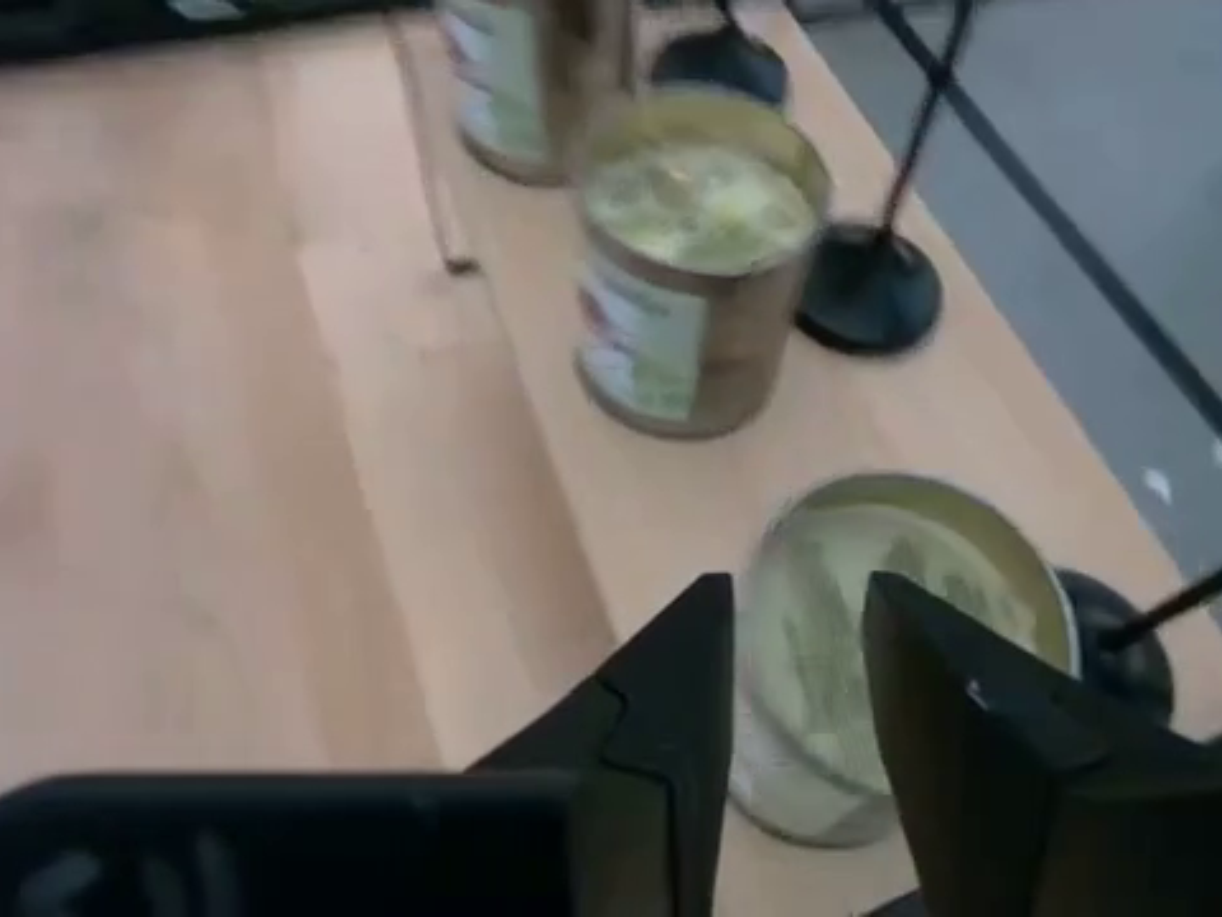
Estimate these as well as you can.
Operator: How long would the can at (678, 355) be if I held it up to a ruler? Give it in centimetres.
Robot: 11.3 centimetres
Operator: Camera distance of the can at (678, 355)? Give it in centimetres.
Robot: 25.5 centimetres
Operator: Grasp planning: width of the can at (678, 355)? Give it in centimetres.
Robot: 6.5 centimetres
